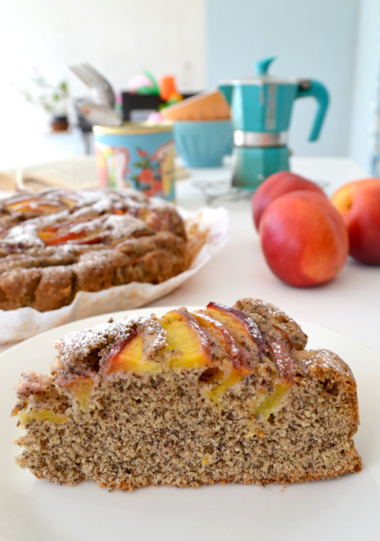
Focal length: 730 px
Determine whether the floral patterned mug is narrower than 0.04 m. No
0.2 m of clearance, enough for the kitchen utensil at 266,122? Yes
How much jaw opening does the red nectarine at 303,239 require? 0.067 m
I need the actual distance from the floral patterned mug at 136,157 to the peach slice on cake at 69,236, not the on-screen one. 0.172 m
Estimate depth: the floral patterned mug. 0.710 m
